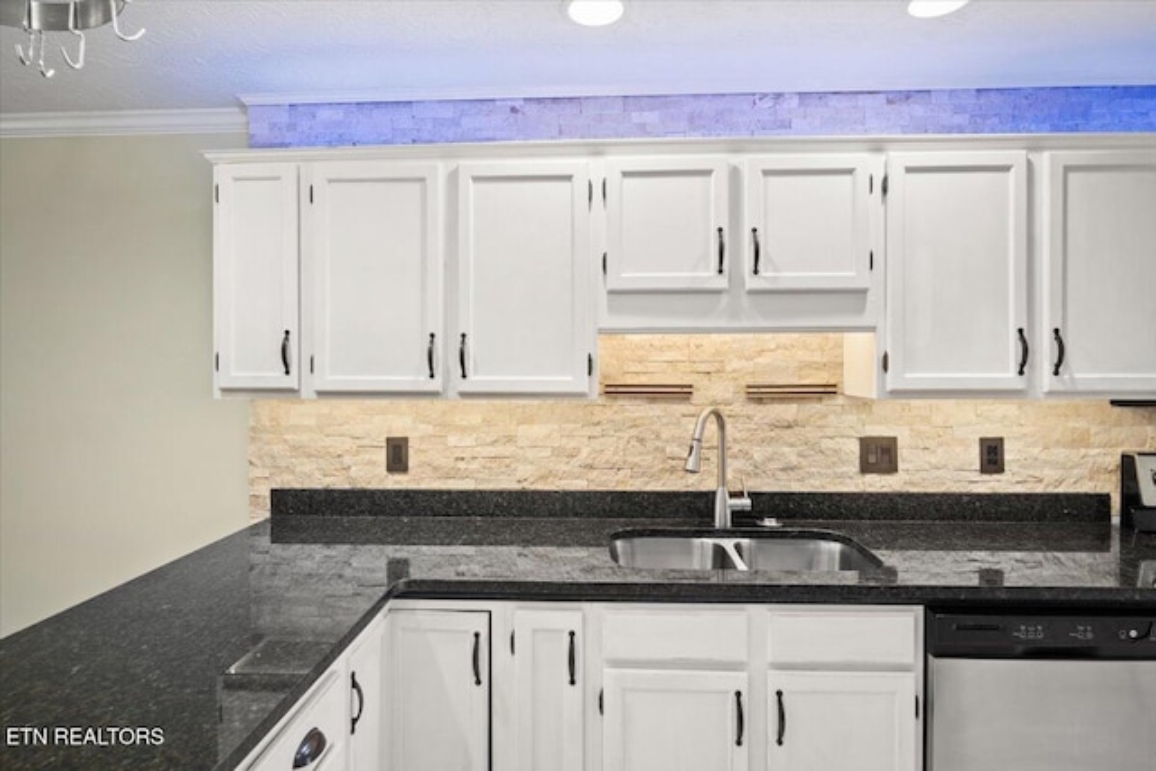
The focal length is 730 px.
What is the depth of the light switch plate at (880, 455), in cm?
247.9
